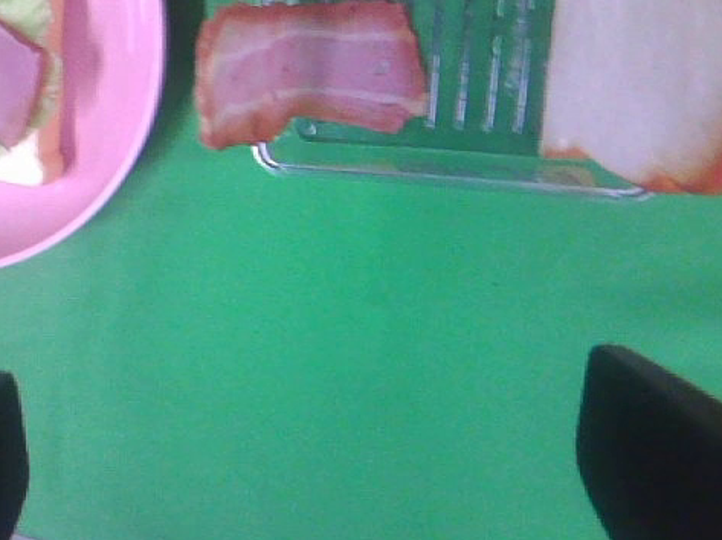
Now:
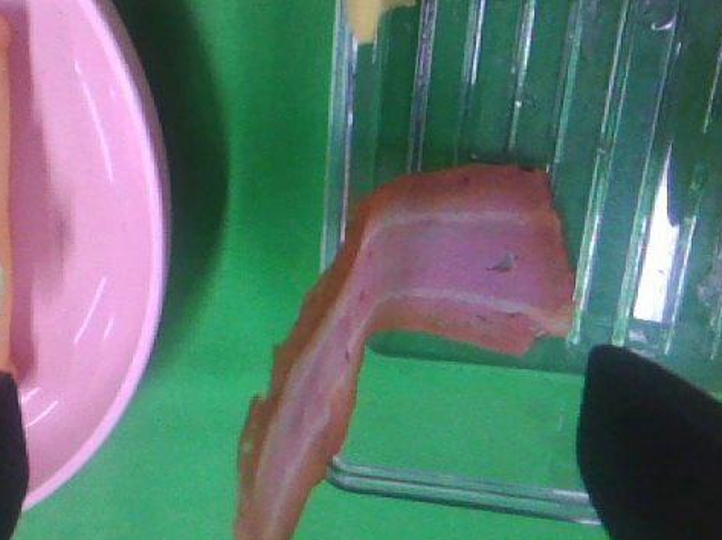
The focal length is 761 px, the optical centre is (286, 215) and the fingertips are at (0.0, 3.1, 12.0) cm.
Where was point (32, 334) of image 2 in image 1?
[75, 136]
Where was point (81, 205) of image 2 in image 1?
[109, 37]
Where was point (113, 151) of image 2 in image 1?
out of view
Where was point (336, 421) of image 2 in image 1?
[266, 123]
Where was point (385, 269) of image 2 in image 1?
[304, 67]
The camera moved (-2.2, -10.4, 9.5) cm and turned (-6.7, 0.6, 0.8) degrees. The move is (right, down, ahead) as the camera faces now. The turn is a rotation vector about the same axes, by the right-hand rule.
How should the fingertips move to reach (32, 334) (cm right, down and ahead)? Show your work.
Same point in image 1: (75, 136)
Lens distortion: small
Corrected for the turn = (75, 136) rotated by (6.7, -0.6, -0.8) degrees = (61, 47)
Disparity in y = 47 - 334 = -287 px
Pixels from centre = 47 - 215 = -168 px
Depth = (focal length * move down - pixels from centre * move ahead) / disparity = (761 * (-10.4) - (-168) * 9.5) / (-287) = (-7914.4 - (-1596)) / (-287) = -6318.4 / (-287) = 22.0 cm
Right of the camera = (x - centre x) * depth / focal length = (32 - 286) * 22.0 / 761 = -7.3 cm
Down from the camera = (y - centre y) * depth / focal length = (334 - 215) * 22.0 / 761 = 3.4 cm
Offset = (right, down, depth) - fingertips = (-7.3, 3.4, 22.0) - (0.0, 3.1, 12.0) = (-7.3, 0.3, 10.0) cm
Between the fingers? no
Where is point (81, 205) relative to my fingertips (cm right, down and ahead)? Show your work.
Same point in image 1: (109, 37)
Lens distortion: small
Corrected for the turn = (109, 37) rotated by (6.7, -0.6, -0.8) degrees = (91, -58)
Disparity in y = -58 - 205 = -263 px
Pixels from centre = -58 - 215 = -273 px
Depth = (focal length * move down - pixels from centre * move ahead) / disparity = (761 * (-10.4) - (-273) * 9.5) / (-263) = (-7914.4 - (-2593.5)) / (-263) = -5320.9 / (-263) = 20.2 cm
Right of the camera = (x - centre x) * depth / focal length = (81 - 286) * 20.2 / 761 = -5.4 cm
Down from the camera = (y - centre y) * depth / focal length = (205 - 215) * 20.2 / 761 = -0.3 cm
Offset = (right, down, depth) - fingertips = (-5.4, -0.3, 20.2) - (0.0, 3.1, 12.0) = (-5.4, -3.4, 8.2) cm
Between the fingers? no
